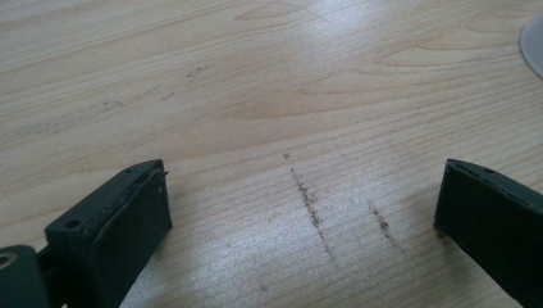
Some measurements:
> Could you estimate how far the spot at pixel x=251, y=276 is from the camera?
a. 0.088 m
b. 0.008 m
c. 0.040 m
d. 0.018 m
a. 0.088 m
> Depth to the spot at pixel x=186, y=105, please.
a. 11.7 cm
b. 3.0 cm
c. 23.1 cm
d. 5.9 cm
a. 11.7 cm
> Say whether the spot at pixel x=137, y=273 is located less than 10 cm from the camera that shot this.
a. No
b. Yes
b. Yes
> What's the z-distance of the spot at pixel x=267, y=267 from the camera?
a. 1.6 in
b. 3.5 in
b. 3.5 in
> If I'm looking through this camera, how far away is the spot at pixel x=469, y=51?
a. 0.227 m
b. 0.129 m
b. 0.129 m
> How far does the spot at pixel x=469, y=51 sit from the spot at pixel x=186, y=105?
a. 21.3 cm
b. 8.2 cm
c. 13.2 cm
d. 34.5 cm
c. 13.2 cm
